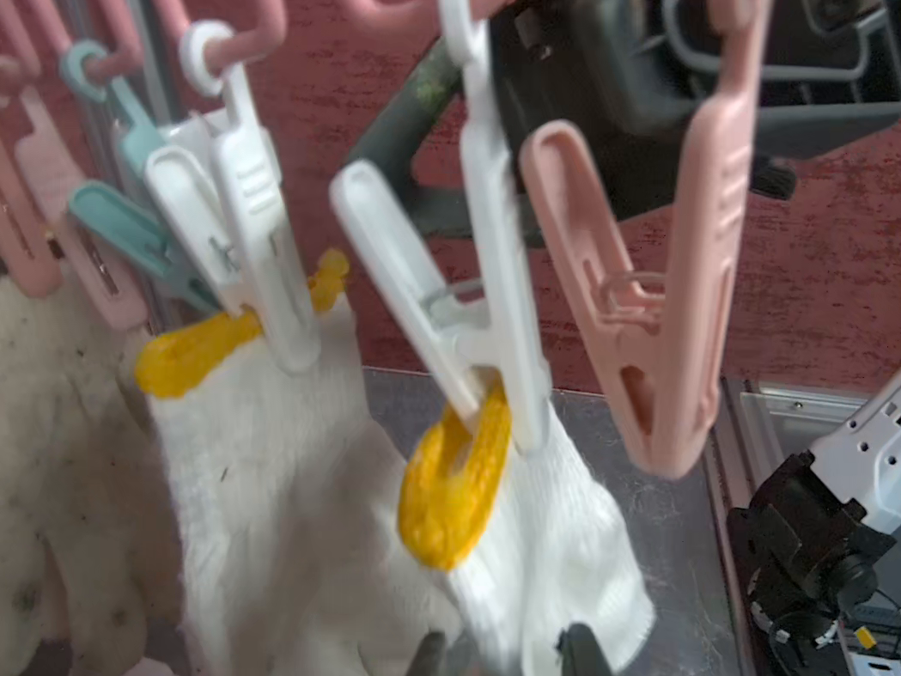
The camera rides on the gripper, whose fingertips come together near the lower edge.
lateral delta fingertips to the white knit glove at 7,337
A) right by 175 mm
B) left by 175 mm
B) left by 175 mm
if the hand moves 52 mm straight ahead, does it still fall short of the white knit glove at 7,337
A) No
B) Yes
B) Yes
